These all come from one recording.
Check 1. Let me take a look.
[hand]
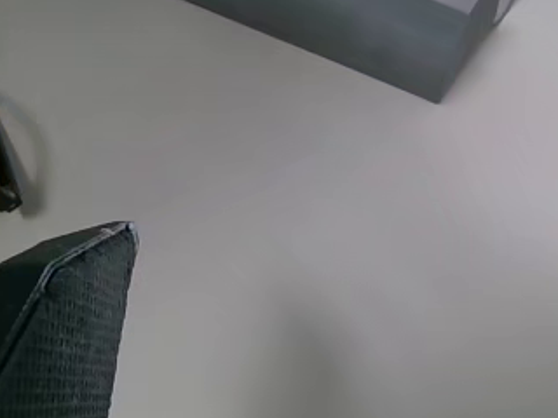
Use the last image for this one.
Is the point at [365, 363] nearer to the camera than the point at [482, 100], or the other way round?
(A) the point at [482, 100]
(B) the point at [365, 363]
(B) the point at [365, 363]
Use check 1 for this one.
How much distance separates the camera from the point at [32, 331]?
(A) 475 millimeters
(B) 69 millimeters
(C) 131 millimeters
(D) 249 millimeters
(B) 69 millimeters
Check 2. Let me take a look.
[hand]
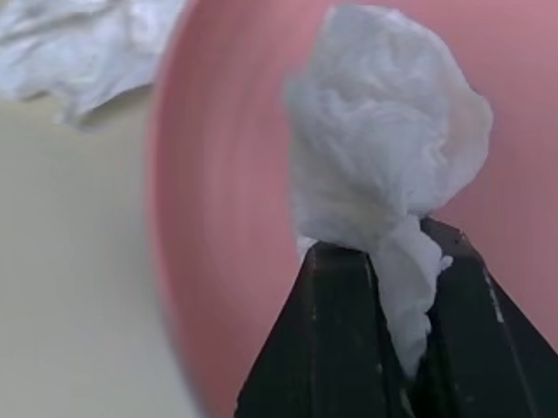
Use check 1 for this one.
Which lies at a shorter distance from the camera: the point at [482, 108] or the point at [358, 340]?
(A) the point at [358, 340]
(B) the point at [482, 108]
(A) the point at [358, 340]
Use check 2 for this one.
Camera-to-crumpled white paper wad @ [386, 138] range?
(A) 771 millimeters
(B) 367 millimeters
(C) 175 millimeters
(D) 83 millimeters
(D) 83 millimeters
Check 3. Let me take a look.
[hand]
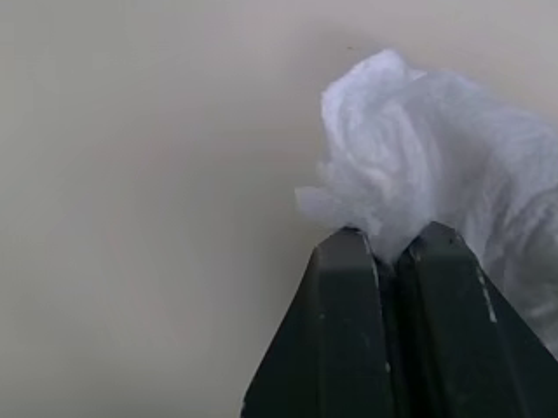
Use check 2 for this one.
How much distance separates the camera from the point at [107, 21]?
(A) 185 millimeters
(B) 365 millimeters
(A) 185 millimeters
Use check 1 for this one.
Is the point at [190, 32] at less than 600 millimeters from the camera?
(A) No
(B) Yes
(B) Yes
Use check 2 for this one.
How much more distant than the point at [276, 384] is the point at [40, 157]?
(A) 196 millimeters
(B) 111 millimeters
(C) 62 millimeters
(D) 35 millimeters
(B) 111 millimeters
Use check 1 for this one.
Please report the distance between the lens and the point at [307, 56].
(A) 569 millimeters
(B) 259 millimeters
(B) 259 millimeters
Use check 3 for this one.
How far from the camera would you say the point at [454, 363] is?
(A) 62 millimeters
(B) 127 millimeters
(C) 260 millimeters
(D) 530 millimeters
(A) 62 millimeters
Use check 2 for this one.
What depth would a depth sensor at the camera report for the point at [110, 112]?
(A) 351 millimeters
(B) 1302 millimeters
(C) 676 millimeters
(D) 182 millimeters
(D) 182 millimeters
